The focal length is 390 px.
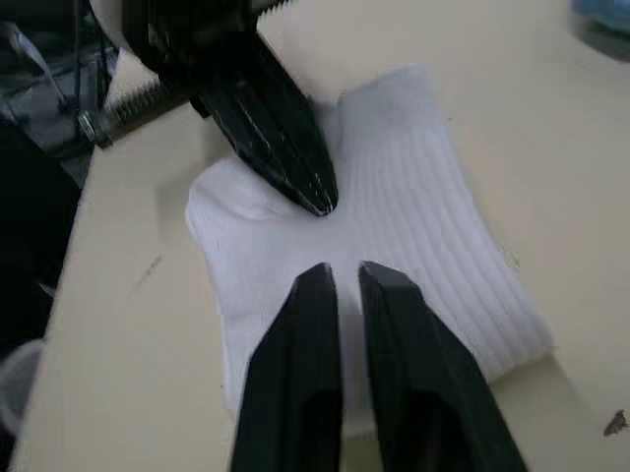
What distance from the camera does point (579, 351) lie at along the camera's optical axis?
93 millimetres

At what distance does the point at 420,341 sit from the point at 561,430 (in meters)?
0.05

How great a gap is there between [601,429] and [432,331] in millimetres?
51

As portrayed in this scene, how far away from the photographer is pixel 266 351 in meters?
0.07

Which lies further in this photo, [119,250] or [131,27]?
[119,250]

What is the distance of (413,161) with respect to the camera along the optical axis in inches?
5.34

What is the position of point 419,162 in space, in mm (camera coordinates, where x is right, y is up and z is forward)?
(37, 24, 134)

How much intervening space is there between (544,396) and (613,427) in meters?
0.01

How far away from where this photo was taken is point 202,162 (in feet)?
0.62

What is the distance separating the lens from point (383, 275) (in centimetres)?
8.9

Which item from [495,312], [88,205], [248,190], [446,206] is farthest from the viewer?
[88,205]

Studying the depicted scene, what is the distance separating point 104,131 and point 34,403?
0.325 ft

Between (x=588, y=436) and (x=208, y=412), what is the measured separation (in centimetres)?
9.3

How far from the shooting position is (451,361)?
0.07 meters

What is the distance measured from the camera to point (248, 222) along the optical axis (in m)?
0.14

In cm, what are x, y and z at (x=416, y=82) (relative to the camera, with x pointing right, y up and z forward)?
(4.4, 6.4, 16.4)

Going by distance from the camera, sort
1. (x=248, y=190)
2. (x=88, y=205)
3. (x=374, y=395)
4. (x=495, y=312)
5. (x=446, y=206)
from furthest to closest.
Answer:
(x=88, y=205) → (x=248, y=190) → (x=446, y=206) → (x=495, y=312) → (x=374, y=395)

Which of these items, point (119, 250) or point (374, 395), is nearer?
point (374, 395)

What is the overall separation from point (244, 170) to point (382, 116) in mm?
60

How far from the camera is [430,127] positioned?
0.15m

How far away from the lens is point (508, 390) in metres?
0.09

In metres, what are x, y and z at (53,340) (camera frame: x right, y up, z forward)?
(-0.097, -0.040, 0.144)

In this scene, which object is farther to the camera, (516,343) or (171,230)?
(171,230)
